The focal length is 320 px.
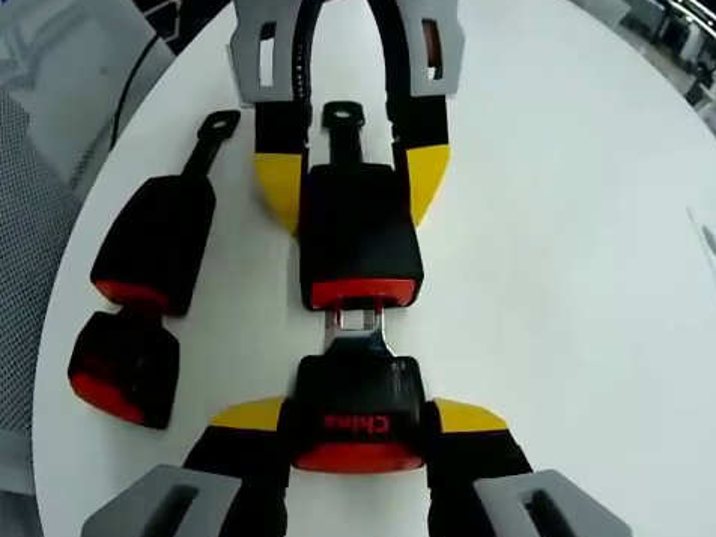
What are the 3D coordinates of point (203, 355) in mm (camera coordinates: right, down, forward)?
(-75, 44, 140)

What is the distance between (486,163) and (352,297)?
0.146m

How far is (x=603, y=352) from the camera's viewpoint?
149 millimetres

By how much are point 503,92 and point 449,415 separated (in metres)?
0.297

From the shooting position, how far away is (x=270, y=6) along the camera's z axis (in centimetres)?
9.1

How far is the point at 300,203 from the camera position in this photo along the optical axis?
152 millimetres

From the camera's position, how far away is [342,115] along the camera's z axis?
20.5 centimetres

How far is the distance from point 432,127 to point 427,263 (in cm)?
7.1

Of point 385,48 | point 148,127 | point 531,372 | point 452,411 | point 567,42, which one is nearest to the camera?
point 452,411

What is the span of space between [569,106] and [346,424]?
0.372 meters

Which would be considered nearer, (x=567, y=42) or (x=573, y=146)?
(x=573, y=146)

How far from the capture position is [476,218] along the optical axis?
0.184 metres

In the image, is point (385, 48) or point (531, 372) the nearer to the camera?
point (385, 48)

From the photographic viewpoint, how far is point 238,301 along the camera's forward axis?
15.3 cm

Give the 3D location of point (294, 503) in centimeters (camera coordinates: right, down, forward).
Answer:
(-2.7, 10.6, 11.3)

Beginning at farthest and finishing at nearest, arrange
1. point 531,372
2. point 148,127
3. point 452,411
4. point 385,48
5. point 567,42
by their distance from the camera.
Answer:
point 567,42, point 148,127, point 531,372, point 385,48, point 452,411

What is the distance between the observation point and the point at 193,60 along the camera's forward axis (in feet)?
0.862

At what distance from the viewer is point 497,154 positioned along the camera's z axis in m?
0.212

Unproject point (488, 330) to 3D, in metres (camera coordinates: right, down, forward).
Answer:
(0.067, 0.033, 0.154)

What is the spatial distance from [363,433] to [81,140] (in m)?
0.334

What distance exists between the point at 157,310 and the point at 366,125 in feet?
0.597

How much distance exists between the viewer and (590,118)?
0.261 meters

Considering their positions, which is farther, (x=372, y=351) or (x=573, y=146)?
(x=573, y=146)
